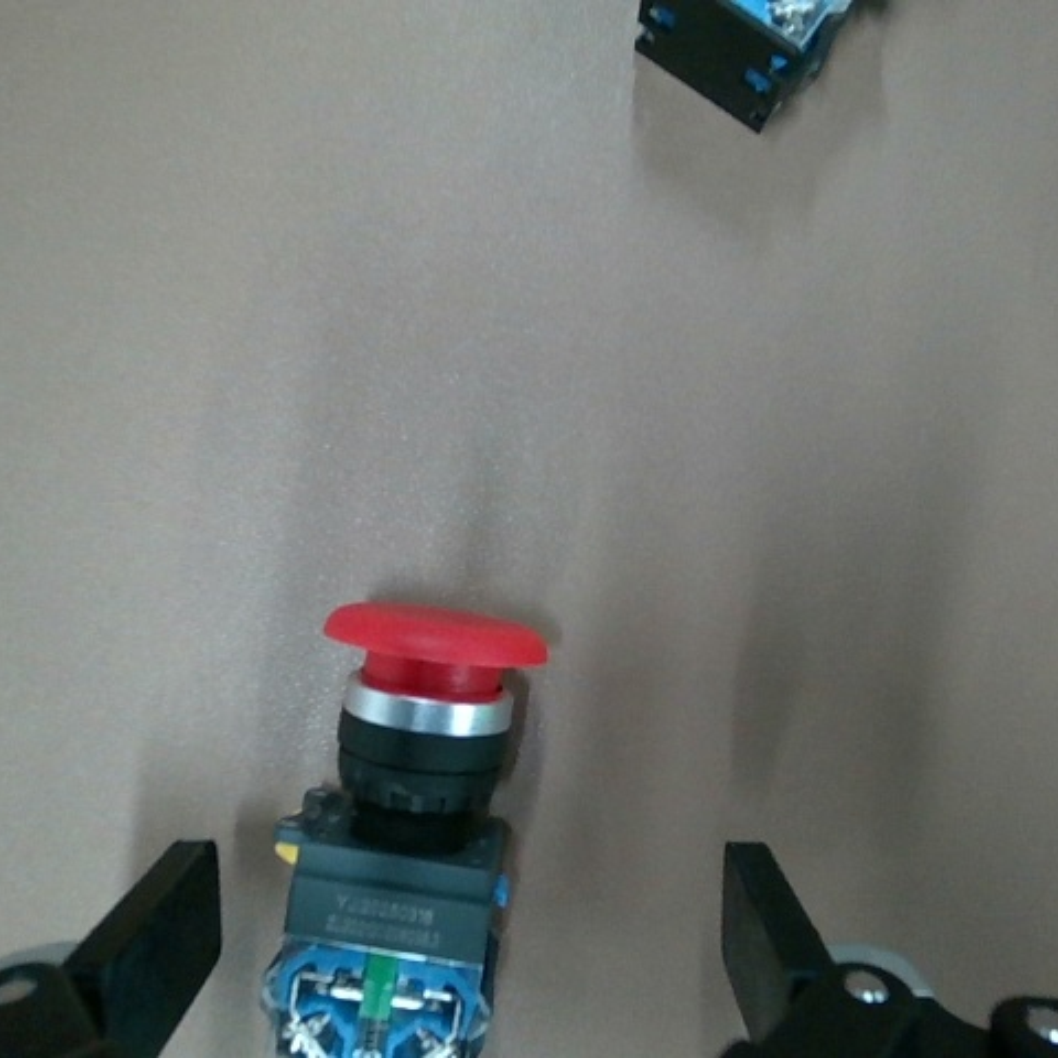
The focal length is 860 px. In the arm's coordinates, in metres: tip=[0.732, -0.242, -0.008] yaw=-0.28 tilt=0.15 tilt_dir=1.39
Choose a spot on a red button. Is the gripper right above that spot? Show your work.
Red button: at (422, 772)
Where the gripper would land: (473, 861)
Error right in the image: about -0.007 m
Error up in the image: about 0.022 m
Image right, in the arm's axes = (cos(yaw), sin(yaw)) = (cos(-0.28), sin(-0.28)) = (0.961, -0.276)
Image up, in the arm's axes = (-sin(yaw), cos(yaw)) = (0.276, 0.961)
Move = error right * image right + error up * image up = -0.007 * (0.961, -0.276) + 0.022 * (0.276, 0.961) = (-0.001, 0.023) m
New position = tip + move = (0.732, -0.242) + (-0.001, 0.023) = (0.731, -0.219) m
Distance to move = sqrt((-0.001)^2 + 0.023^2) = 0.023 m
Lined up (within 0.02 m)? 0.023 >= 0.02, so no
